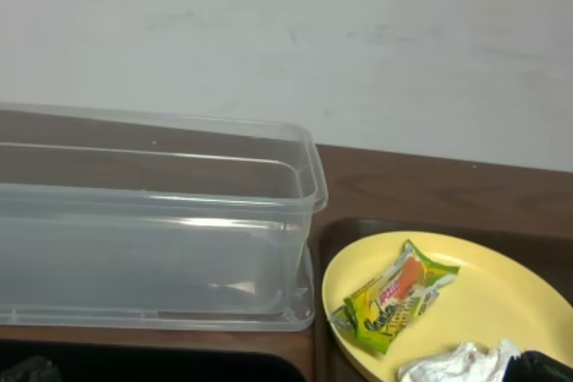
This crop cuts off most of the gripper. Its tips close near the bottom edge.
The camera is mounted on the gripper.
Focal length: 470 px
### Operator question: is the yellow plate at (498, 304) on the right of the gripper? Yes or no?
Yes.

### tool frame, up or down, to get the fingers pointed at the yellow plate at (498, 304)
down

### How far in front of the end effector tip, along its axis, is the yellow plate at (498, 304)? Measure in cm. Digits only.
22.8

